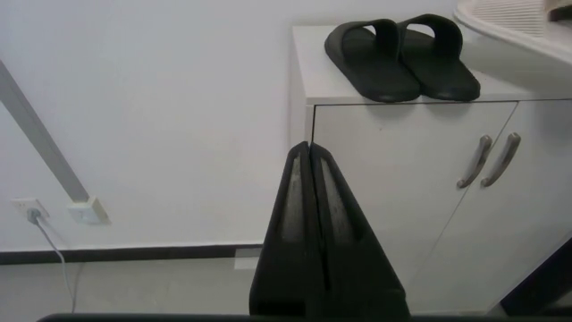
### Does the camera see the spot at pixel column 48, row 58 from a shorter distance than the spot at pixel column 349, row 126?
nope

### Does the camera see the black slippers @ column 402, row 58 from a shorter distance than the spot at pixel column 398, row 213?
yep

### Does the camera see the spot at pixel column 340, row 57 from a shorter distance than the spot at pixel column 215, row 94?
yep

### Does the camera see the spot at pixel column 66, row 32 from a shorter distance than the spot at pixel column 183, row 143?
yep

### How long would a straight line from the spot at pixel column 349, row 126 to the black slippers @ column 402, row 58 be? Use a full sentence.
The distance of the spot at pixel column 349, row 126 from the black slippers @ column 402, row 58 is about 0.132 meters.

### Any idea how far the spot at pixel column 398, row 213 is from the spot at pixel column 183, row 143? Use a full sentence.
The spot at pixel column 398, row 213 and the spot at pixel column 183, row 143 sit about 0.529 meters from each other.

### How far is it from the spot at pixel column 215, row 94 over to the spot at pixel column 340, row 57? Use a full sentence.
In the real scene, the spot at pixel column 215, row 94 and the spot at pixel column 340, row 57 are separated by 0.346 meters, point to point.

